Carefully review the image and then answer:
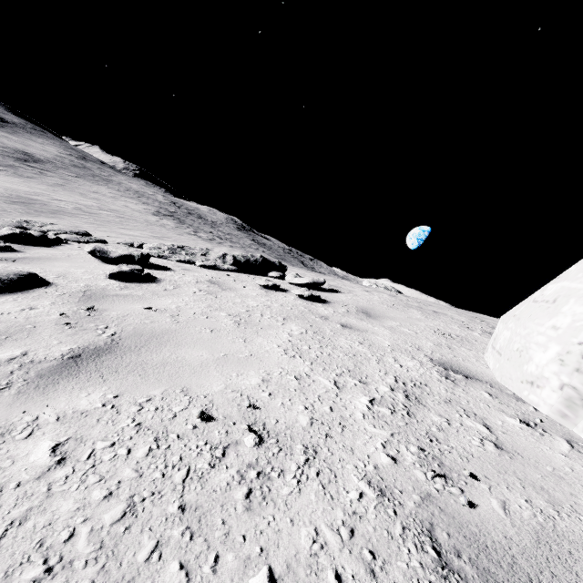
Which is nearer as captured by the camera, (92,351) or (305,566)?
(305,566)

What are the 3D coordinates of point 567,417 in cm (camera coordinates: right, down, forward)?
(203, 93, 215)

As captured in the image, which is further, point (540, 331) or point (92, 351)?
point (540, 331)

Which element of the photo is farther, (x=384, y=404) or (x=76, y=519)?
(x=384, y=404)

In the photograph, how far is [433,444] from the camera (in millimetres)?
1695

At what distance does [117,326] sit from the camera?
272 centimetres

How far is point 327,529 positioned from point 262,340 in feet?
6.31

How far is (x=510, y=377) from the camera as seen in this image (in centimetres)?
270

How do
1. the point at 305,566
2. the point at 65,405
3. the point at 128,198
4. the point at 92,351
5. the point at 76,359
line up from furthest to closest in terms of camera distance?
1. the point at 128,198
2. the point at 92,351
3. the point at 76,359
4. the point at 65,405
5. the point at 305,566

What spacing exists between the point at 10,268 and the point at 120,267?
139 cm

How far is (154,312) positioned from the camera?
326cm

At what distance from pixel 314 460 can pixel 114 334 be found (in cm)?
204

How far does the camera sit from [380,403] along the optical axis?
2.07 m

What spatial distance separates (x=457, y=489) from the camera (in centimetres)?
139

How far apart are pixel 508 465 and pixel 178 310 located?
10.7 ft

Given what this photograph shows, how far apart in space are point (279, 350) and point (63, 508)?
185 centimetres

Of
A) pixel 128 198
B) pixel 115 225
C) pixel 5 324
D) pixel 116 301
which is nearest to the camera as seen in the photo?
pixel 5 324

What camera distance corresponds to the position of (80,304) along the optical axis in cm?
315

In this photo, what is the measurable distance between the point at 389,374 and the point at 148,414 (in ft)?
6.26

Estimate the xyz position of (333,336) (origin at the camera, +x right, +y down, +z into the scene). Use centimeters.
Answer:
(49, 52, 338)

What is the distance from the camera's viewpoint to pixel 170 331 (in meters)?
2.81

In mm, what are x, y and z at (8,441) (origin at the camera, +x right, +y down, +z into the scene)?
(-1244, 659, 1282)

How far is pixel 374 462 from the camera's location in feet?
4.88
